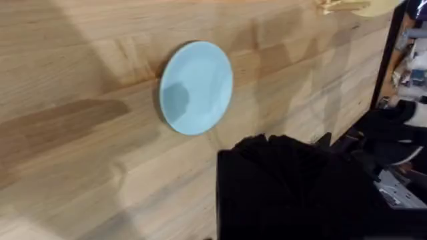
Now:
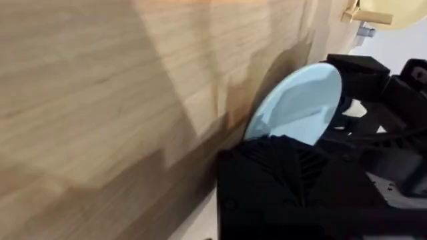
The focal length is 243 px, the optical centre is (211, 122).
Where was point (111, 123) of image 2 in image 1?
[42, 42]
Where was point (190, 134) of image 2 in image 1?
[103, 65]
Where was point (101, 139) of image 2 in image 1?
[37, 47]
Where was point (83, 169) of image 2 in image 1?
[29, 58]
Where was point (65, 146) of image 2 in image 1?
[19, 45]
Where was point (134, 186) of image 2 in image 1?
[63, 81]
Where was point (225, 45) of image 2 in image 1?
[120, 16]
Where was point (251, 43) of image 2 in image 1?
[149, 18]
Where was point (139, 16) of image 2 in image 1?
out of view
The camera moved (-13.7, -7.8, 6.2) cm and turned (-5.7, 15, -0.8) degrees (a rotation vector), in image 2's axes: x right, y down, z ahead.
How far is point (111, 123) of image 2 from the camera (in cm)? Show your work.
Match in image 1: (42, 42)
Lens distortion: small
With the camera's turn undone = (42, 42) rotated by (5.7, -15, 0.8) degrees = (-88, -17)
Parallax in x = -88 − 111 = -199 px
Pixels from centre = -88 − 211 = -299 px
Depth = (focal length × move right − pixels from centre × move ahead) / parallax = (243 × (-13.7) − (-299) × 6.2) / (-199) = (-3329.1 − (-1853.8)) / (-199) = -1475.3 / (-199) = 7.4 cm
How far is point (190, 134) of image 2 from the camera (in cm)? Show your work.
Match in image 1: (103, 65)
Lens distortion: small
With the camera's turn undone = (103, 65) rotated by (5.7, -15, 0.8) degrees = (10, 23)
Parallax in x = 10 − 190 = -180 px
Pixels from centre = 10 − 211 = -201 px
Depth = (focal length × move right − pixels from centre × move ahead) / parallax = (243 × (-13.7) − (-201) × 6.2) / (-180) = (-3329.1 − (-1246.2)) / (-180) = -2082.9 / (-180) = 11.6 cm
